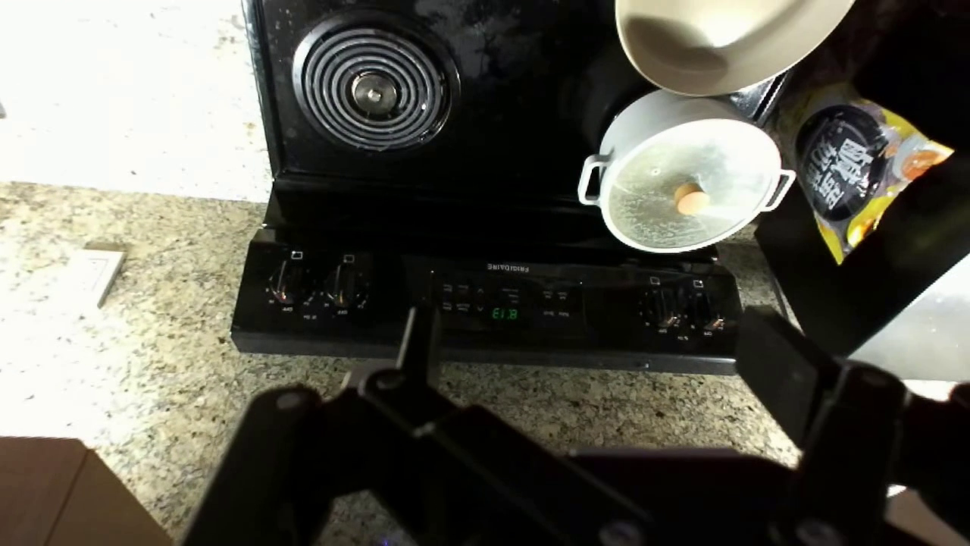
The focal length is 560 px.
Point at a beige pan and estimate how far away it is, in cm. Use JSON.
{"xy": [727, 45], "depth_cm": 76.8}
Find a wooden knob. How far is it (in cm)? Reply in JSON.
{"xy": [692, 199], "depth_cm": 78.2}
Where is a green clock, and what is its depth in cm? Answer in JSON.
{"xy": [505, 313], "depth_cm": 81.2}
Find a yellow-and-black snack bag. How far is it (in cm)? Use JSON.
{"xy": [856, 171], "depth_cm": 73.8}
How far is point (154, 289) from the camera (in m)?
0.845
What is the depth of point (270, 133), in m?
0.821
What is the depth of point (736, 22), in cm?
74.4
